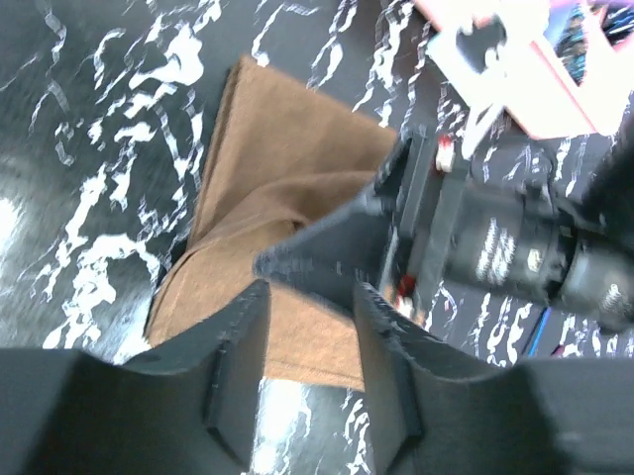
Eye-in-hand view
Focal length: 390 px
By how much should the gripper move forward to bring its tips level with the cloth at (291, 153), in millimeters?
Estimated 175 millimeters.
